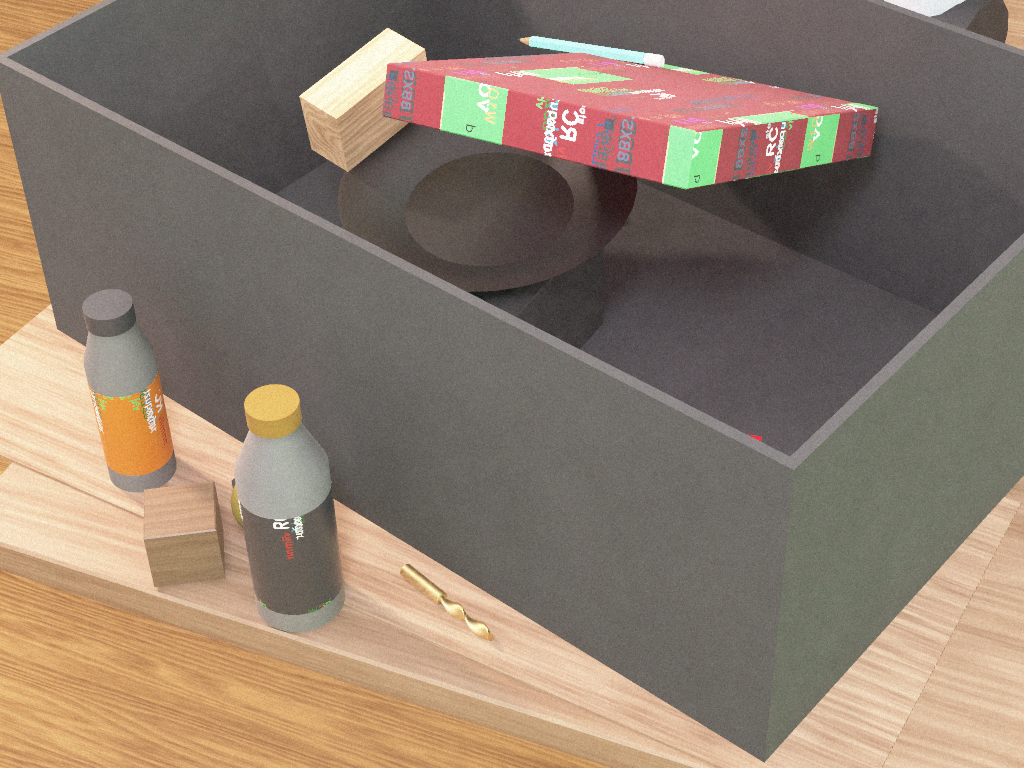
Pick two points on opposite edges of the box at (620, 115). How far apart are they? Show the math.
Real size ≈ 29.6 cm
Edges: (387, 69), (845, 160)
Apparent size = √((845 - 387)² + (160 - 69)²) = 467 px
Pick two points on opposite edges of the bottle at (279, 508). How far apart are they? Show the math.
Real size ≈ 5.2 cm
Edges: (241, 515), (333, 500)
Apparent size = √((333 - 241)² + (515 - 500)²) = 93 px
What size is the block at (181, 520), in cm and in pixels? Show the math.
Real size ≈ 5.8 cm
Edges: (177, 486), (189, 582)
Apparent size = √((189 - 177)² + (582 - 486)²) = 97 px
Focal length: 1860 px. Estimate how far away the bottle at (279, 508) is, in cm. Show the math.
Depth = focal length × real size / apparent size = 1860 × 5.2 / 93 = 104.0 cm
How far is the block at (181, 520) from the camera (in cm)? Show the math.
Depth = focal length × real size / apparent size = 1860 × 5.8 / 97 = 111.2 cm
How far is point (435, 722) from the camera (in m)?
1.897
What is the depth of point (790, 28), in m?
1.246
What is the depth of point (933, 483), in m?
1.038
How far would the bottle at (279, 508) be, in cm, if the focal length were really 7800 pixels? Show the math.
Depth = focal length × real size / apparent size = 7800 × 5.2 / 93 = 436.1 cm
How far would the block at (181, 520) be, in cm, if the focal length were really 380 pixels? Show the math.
Depth = focal length × real size / apparent size = 380 × 5.8 / 97 = 22.7 cm
